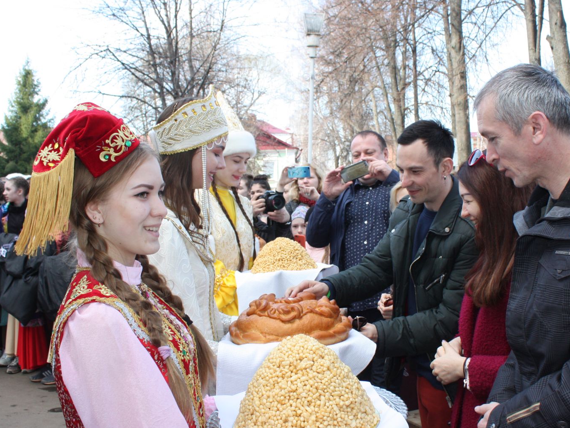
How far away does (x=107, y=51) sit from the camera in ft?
53.7

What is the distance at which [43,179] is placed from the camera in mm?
1623

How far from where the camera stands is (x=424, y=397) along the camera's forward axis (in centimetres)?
297

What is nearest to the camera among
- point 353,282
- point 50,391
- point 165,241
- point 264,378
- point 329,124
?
point 264,378

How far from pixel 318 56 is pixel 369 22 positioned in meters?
5.46

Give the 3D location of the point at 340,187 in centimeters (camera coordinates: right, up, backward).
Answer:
(48, 23, -486)

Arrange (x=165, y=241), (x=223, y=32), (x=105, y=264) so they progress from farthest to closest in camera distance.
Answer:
1. (x=223, y=32)
2. (x=165, y=241)
3. (x=105, y=264)

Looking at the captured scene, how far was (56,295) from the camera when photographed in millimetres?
6298

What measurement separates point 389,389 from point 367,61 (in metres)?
13.4

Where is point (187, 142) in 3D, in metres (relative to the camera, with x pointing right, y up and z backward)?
(-0.49, 0.36, -2.88)

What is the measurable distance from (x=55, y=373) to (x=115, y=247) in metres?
0.40

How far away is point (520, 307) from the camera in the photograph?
1.76 meters

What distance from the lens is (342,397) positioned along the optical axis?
1995 millimetres

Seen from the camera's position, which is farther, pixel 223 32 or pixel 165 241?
pixel 223 32

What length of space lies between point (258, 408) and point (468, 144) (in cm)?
1161

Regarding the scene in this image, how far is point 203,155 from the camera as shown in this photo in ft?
9.68

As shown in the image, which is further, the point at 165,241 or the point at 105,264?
the point at 165,241

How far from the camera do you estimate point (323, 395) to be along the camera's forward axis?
2001mm

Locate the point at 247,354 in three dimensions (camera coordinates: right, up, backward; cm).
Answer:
(-17, -65, -264)

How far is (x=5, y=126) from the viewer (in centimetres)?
3268

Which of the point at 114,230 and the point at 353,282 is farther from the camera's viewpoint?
the point at 353,282

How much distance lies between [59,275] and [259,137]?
59.2ft

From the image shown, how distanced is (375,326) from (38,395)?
5.05 metres
